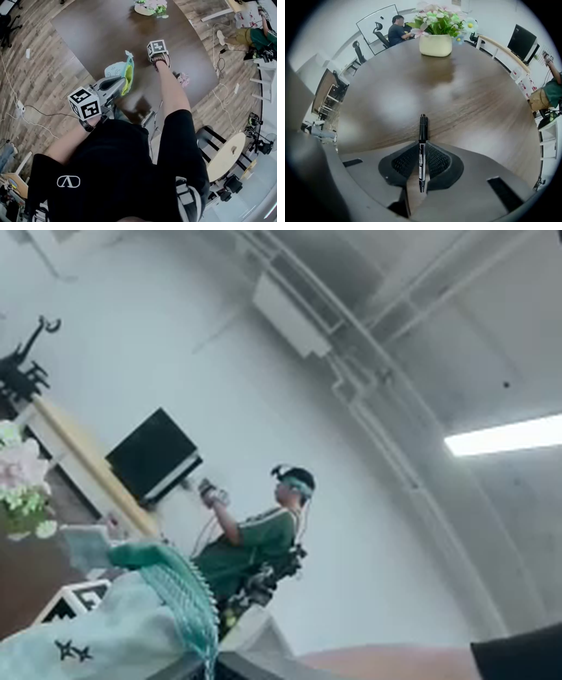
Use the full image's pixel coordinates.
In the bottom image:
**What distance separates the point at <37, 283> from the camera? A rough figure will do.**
297 cm.

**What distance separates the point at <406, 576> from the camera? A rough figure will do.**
394 cm.

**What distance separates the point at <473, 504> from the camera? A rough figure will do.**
404 cm.

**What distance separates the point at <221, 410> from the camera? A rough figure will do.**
356 cm.

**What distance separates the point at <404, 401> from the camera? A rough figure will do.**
368 cm.

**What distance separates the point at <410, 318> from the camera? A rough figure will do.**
310 cm.

